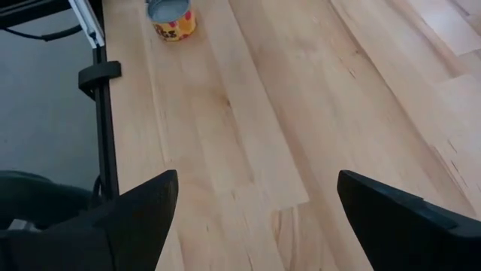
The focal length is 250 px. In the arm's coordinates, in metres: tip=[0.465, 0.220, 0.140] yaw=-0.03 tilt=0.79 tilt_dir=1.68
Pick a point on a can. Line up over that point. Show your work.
Can: at (169, 12)
Where the gripper would land: (270, 217)
Offset right in the image ~ -0.130 m
Offset up in the image ~ 0.279 m
Image right, in the arm's axes = (cos(yaw), sin(yaw)) = (cos(-0.03), sin(-0.03)) = (1.000, -0.030)
Image up, in the arm's axes = (-sin(yaw), cos(yaw)) = (0.030, 1.000)
Move = offset right * image right + offset up * image up = -0.130 * (1.000, -0.030) + 0.279 * (0.030, 1.000) = (-0.122, 0.283) m
Target = tip + move = (0.465, 0.220) + (-0.122, 0.283) = (0.343, 0.503) m
Length of the move = sqrt((-0.122)**2 + 0.283**2) = 0.308 m
Already lined up (within 0.02 m)? 0.308 >= 0.02, so no
